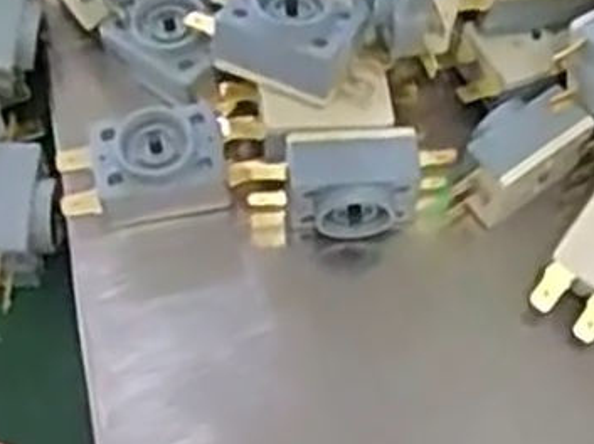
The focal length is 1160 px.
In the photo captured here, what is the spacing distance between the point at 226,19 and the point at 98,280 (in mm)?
83

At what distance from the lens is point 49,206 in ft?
1.14

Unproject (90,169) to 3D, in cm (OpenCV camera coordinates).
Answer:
(-6.0, -1.5, 34.3)

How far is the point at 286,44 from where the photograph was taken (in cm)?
32.6

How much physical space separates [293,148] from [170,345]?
65mm

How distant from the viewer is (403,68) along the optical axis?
353 millimetres

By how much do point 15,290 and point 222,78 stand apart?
91 millimetres

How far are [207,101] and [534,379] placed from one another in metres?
0.12

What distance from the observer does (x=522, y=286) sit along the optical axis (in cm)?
33.0

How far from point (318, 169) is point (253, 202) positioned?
0.03 meters

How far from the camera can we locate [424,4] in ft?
1.05

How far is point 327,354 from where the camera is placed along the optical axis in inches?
12.78

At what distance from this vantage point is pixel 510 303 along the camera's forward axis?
1.080 ft

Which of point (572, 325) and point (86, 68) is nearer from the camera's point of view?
point (572, 325)

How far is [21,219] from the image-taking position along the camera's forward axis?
1.115 feet

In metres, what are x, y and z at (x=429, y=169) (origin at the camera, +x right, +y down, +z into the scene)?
(0.039, -0.015, 0.335)

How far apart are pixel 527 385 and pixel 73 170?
14.6 centimetres

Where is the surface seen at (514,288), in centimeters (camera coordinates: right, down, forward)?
(6.3, 1.9, 33.1)

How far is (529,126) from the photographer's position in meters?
0.33

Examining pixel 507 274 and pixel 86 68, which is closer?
pixel 507 274

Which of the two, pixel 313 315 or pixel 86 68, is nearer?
pixel 313 315
